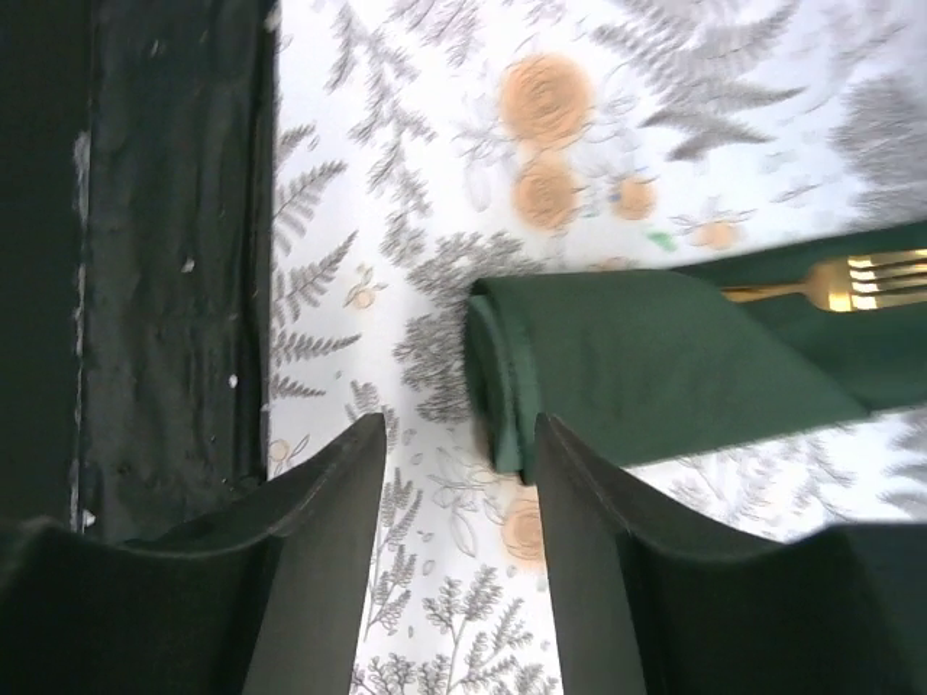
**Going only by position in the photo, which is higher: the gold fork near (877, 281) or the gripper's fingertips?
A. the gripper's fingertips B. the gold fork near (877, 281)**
B.

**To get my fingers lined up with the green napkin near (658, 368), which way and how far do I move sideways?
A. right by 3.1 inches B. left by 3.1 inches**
A.

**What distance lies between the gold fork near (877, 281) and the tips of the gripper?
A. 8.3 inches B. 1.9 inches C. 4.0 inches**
A.

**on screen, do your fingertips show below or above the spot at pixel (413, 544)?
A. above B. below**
A.

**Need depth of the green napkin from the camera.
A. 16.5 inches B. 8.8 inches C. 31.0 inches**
B.

